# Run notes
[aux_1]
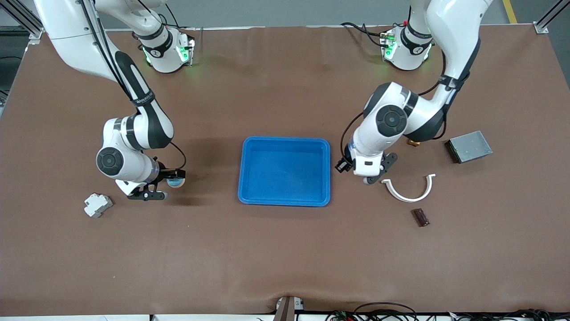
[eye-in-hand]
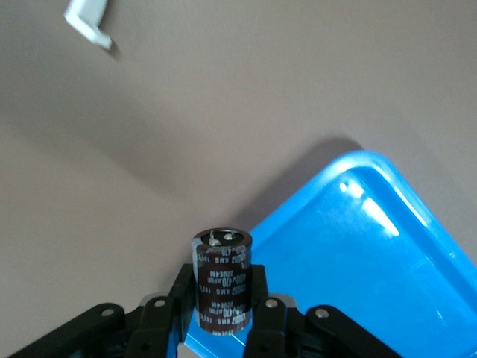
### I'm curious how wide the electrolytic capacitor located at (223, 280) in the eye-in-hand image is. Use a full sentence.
The electrolytic capacitor located at (223, 280) in the eye-in-hand image is approximately 2.7 cm in width.

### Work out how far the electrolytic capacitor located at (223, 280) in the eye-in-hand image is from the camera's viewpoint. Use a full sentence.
In camera coordinates, the electrolytic capacitor located at (223, 280) in the eye-in-hand image has a depth of 13.4 cm.

